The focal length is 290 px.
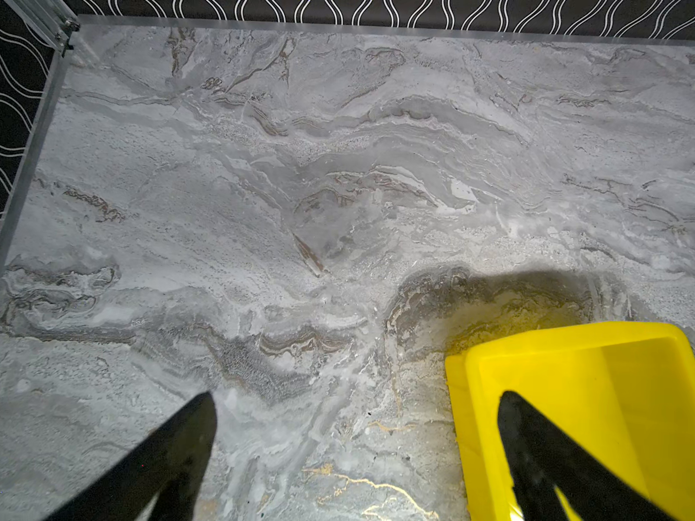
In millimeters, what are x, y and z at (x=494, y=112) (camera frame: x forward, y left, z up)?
(353, -188, 176)

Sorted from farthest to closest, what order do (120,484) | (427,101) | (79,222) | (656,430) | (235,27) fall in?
(235,27)
(427,101)
(79,222)
(656,430)
(120,484)

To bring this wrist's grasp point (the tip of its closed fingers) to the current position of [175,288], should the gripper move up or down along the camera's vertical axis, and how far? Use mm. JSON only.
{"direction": "up", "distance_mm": 22}

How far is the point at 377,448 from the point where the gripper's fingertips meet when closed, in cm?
19.9

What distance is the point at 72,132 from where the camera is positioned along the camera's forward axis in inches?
12.96

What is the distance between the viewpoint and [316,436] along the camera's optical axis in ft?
0.866

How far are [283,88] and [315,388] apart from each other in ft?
1.051

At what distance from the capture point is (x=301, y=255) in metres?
0.303

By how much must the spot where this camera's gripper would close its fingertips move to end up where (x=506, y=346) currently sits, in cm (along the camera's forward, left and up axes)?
(11.6, -11.4, -1.3)

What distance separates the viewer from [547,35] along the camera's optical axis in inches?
15.96

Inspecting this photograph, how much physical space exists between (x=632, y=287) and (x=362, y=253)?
11.56 inches

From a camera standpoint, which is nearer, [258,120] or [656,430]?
[656,430]

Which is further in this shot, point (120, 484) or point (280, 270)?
point (280, 270)

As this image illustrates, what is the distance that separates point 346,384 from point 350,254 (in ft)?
0.383

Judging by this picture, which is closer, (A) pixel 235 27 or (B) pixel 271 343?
(B) pixel 271 343

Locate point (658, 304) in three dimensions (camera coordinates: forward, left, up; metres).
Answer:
(0.300, -0.332, -0.043)

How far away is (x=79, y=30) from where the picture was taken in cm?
37.2

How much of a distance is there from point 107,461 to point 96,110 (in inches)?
13.26

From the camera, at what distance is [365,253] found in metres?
0.305

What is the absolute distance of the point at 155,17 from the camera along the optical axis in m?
0.391

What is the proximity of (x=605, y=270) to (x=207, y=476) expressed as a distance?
1.410 ft

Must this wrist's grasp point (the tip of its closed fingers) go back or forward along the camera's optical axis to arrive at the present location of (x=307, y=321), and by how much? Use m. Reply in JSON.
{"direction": "forward", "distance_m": 0.190}

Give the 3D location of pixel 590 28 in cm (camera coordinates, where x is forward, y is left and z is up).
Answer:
(40.9, -37.0, 33.0)

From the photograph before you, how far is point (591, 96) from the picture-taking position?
36.4 centimetres

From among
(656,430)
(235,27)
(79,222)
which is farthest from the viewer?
(235,27)

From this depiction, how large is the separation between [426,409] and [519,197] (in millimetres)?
239

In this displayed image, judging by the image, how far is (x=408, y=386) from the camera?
10.83 inches
